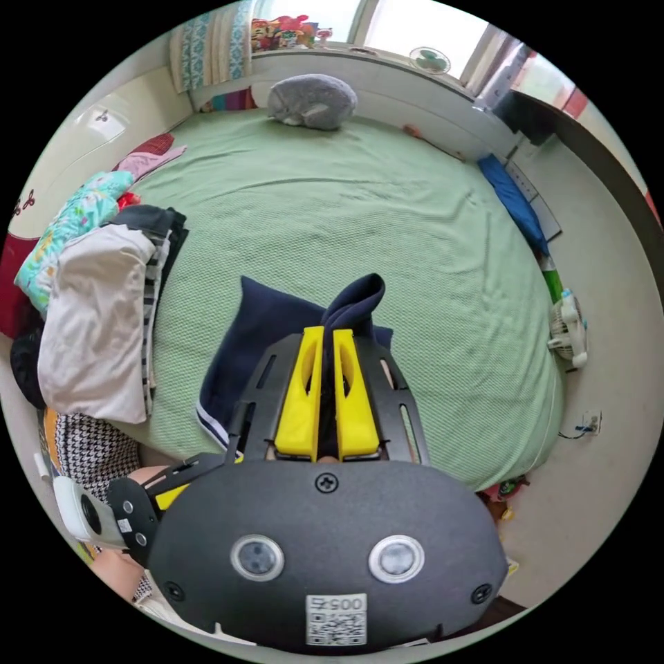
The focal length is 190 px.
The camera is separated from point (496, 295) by 408 millimeters.
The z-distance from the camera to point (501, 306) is 403 millimeters.
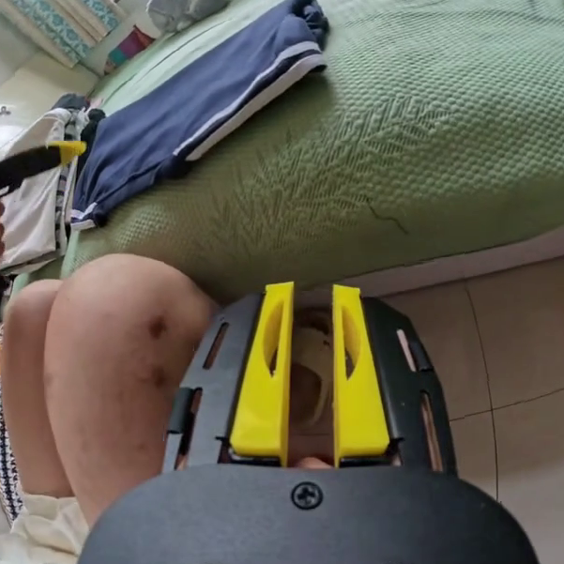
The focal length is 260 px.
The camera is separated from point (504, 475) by 325 millimeters.
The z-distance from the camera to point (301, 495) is 44 millimeters.
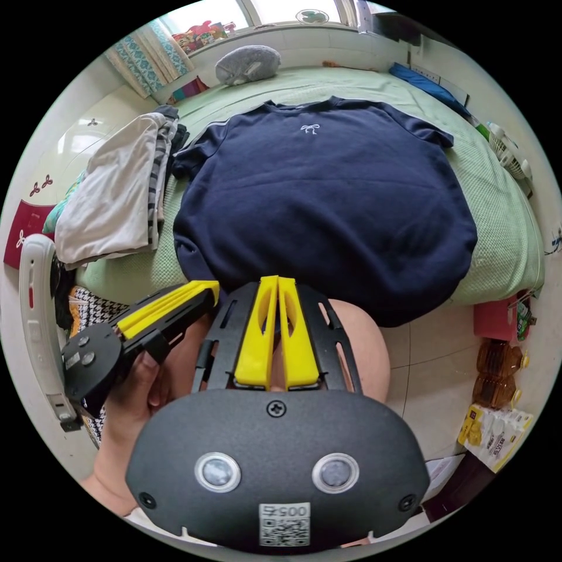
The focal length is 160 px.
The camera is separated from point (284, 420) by 42 millimeters.
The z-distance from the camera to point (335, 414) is 43 millimeters.
